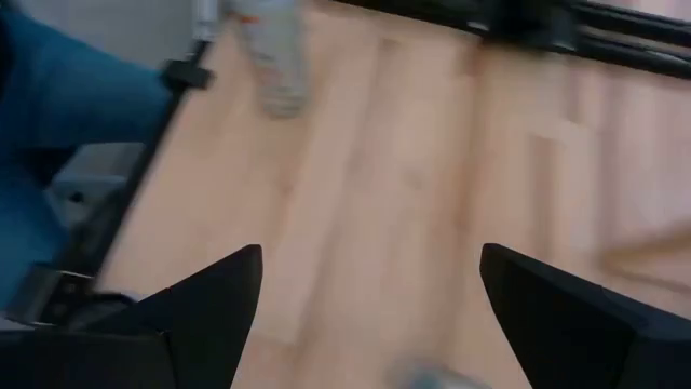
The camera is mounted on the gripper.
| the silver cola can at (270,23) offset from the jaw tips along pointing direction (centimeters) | 19.9 |
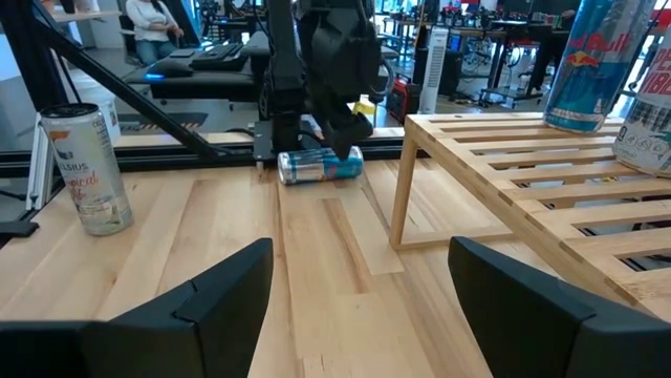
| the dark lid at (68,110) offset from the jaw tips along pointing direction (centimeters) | 28.5 |
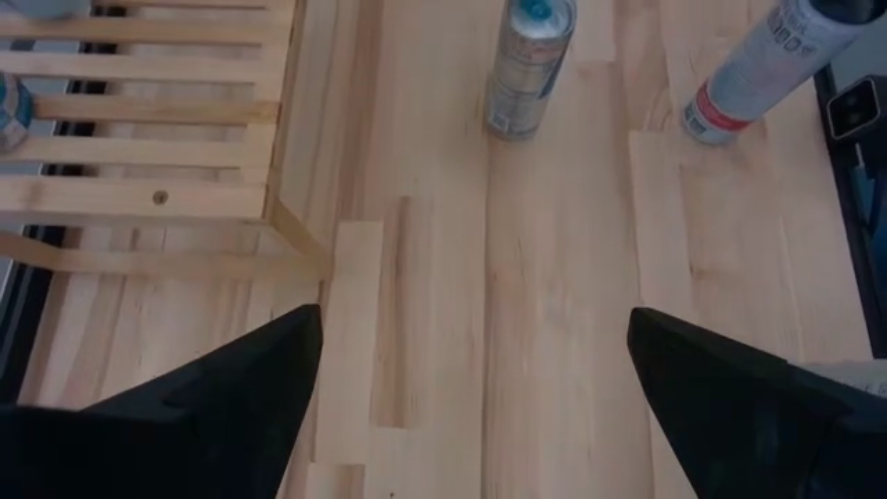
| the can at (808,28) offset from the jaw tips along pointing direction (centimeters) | 23.7 |
